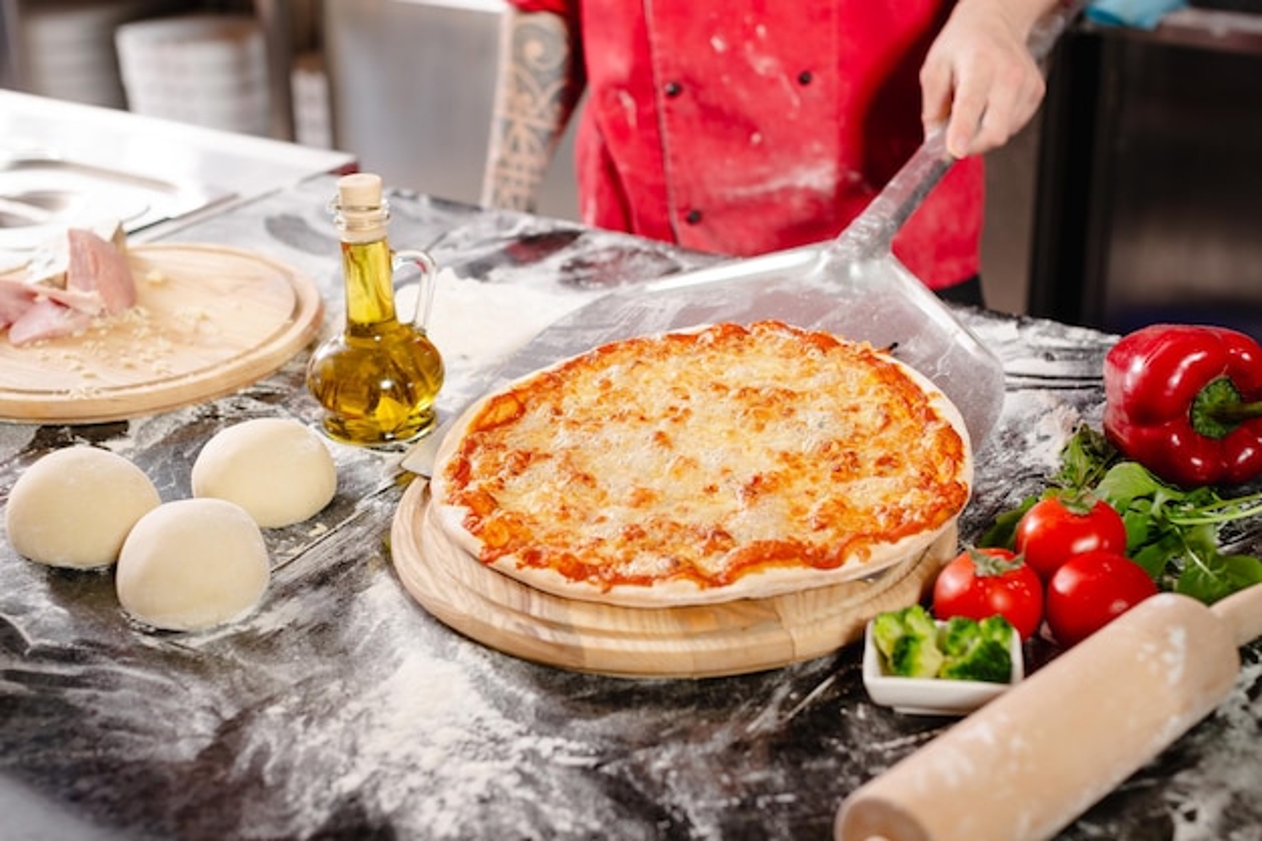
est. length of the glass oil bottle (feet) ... 0.5
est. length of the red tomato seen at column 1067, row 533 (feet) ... 0.2
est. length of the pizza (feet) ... 1.0
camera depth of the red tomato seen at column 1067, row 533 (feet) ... 4.0
